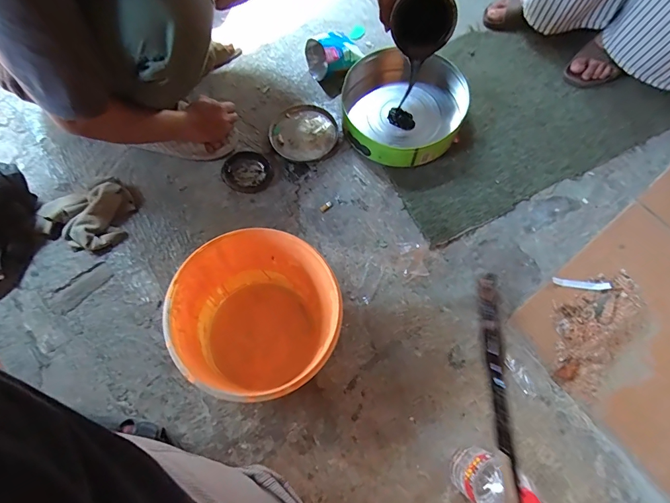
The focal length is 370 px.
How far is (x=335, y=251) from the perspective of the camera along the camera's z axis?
2.421 feet

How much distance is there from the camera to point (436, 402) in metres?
0.586

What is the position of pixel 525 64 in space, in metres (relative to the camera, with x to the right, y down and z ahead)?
(0.446, -0.437, 0.866)

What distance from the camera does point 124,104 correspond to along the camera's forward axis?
53.6 cm

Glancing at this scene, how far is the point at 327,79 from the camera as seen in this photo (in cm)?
84.7

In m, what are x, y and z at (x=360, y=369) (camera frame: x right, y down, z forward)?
(0.043, 0.200, 0.625)

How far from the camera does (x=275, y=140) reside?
0.805 metres

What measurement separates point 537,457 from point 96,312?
759 millimetres

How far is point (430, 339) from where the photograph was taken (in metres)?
0.630

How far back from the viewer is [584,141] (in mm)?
786

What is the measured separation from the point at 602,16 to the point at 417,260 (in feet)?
2.211

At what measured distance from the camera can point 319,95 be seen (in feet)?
2.829

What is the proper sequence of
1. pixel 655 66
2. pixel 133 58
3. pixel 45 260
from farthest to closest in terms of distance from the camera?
1. pixel 655 66
2. pixel 45 260
3. pixel 133 58

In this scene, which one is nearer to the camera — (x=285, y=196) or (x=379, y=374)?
(x=379, y=374)

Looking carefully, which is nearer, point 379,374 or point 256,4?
point 379,374

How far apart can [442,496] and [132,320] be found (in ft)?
1.878

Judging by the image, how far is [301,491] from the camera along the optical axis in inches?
22.21

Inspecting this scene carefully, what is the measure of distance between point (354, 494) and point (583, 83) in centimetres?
95.2

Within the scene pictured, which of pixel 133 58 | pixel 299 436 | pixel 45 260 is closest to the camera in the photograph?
pixel 133 58

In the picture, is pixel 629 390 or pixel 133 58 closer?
pixel 133 58

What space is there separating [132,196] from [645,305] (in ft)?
3.197

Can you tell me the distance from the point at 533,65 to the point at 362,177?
1.629ft

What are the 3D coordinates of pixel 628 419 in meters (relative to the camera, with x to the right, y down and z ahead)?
(0.485, 0.277, 0.611)
